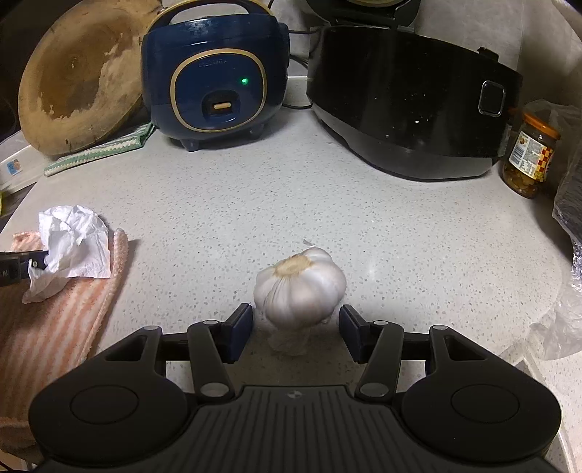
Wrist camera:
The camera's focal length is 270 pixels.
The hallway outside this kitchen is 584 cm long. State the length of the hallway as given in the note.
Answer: The hallway is 584 cm long.
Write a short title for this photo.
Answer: Garlic on a Kitchen Counter
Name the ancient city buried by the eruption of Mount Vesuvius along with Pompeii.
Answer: Herculaneum
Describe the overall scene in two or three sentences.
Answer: A black gripper reaches over a pale speckled countertop, with a whole garlic bulb between its fingers. Behind it are a dark blue appliance with a small green light, a larger black appliance and a glass jar with an orange lid. A crumpled white tissue and a pinkish striped cloth lie on the left.
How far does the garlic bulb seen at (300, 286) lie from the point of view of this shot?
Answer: ~12.5 cm.
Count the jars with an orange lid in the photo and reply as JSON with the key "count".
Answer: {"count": 1}
